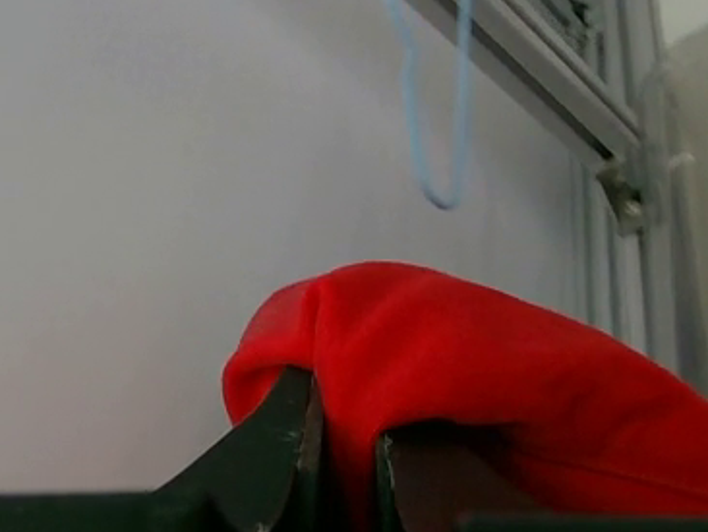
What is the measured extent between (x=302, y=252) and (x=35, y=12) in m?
0.186

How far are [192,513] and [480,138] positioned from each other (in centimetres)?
57.2

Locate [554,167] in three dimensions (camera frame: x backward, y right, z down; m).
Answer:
(-0.651, 0.172, -0.085)

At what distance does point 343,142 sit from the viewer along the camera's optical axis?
485mm

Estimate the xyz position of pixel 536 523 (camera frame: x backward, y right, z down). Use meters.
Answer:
(-0.033, 0.008, 0.011)

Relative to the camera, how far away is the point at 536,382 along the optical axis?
10.3 cm

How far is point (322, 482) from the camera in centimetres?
8.2

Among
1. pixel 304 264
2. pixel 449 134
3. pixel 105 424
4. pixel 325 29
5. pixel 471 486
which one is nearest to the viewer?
pixel 471 486

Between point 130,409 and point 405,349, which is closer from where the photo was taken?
point 405,349

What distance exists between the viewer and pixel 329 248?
451 mm

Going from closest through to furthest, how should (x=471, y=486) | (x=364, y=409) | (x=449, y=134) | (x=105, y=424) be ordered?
1. (x=471, y=486)
2. (x=364, y=409)
3. (x=105, y=424)
4. (x=449, y=134)

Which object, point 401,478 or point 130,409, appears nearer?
point 401,478

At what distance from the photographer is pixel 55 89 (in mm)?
357

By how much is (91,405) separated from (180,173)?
0.422 feet

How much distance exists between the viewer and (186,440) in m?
0.356

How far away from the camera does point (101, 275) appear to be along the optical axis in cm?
34.9

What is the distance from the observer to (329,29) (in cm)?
50.1

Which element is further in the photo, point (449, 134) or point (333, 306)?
point (449, 134)

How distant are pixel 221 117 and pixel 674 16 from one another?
1.602ft

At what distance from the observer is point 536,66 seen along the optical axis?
1.637ft

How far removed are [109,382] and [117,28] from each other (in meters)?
0.184

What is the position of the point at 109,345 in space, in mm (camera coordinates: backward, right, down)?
(-343, -112, 36)
